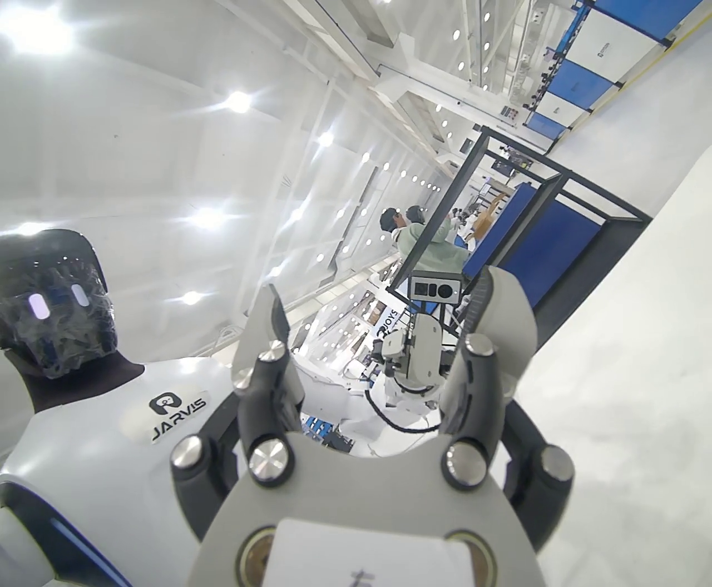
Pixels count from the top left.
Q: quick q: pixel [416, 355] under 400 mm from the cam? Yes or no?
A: yes
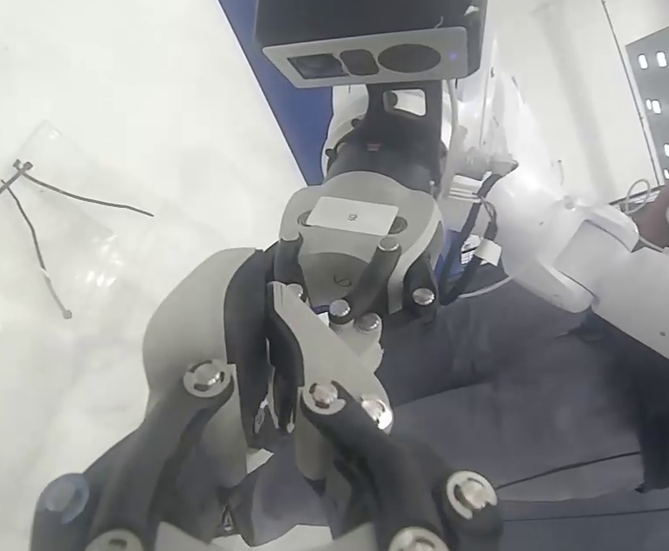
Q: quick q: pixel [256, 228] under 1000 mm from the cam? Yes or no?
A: yes
